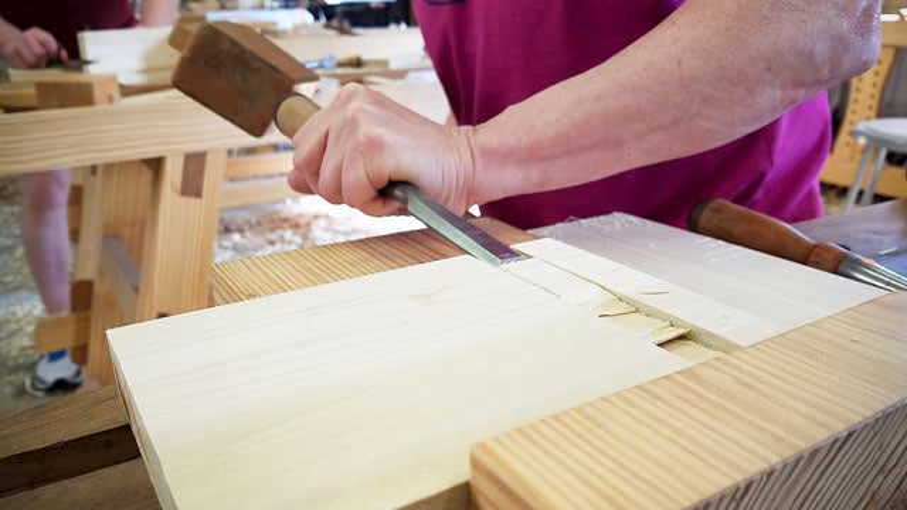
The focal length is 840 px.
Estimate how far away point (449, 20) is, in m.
1.50
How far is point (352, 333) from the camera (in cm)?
81.0
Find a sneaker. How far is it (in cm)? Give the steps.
Position in the image: (54, 374)
Edges: (26, 384), (80, 366)
Size in the image = √((80 − 26)² + (384 − 366)²) = 57 px
True size ≈ 17.0 cm
Distance from the camera = focal length × true size / size in the image = 840 × 17.0 / 57 = 250.5 cm
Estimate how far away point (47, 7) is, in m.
2.85
